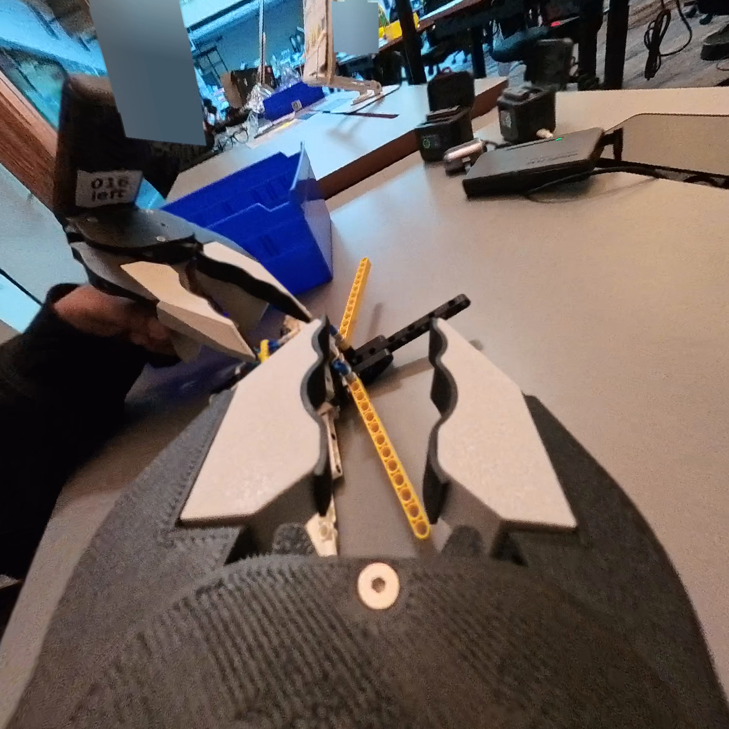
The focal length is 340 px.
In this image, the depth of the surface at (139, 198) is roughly 324.6 centimeters.
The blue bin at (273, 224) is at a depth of 32.0 centimeters.
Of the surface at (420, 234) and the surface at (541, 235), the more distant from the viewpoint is the surface at (420, 234).
